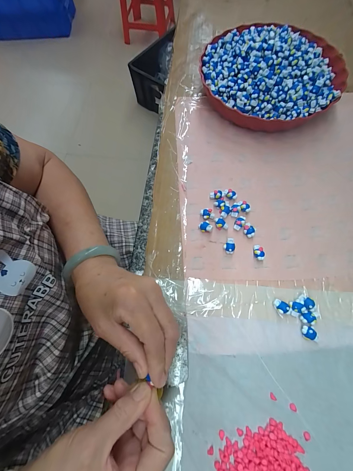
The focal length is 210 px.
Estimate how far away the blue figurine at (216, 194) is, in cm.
32.7
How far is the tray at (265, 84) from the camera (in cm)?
37.1
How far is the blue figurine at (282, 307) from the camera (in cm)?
26.9
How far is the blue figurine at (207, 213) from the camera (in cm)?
31.6
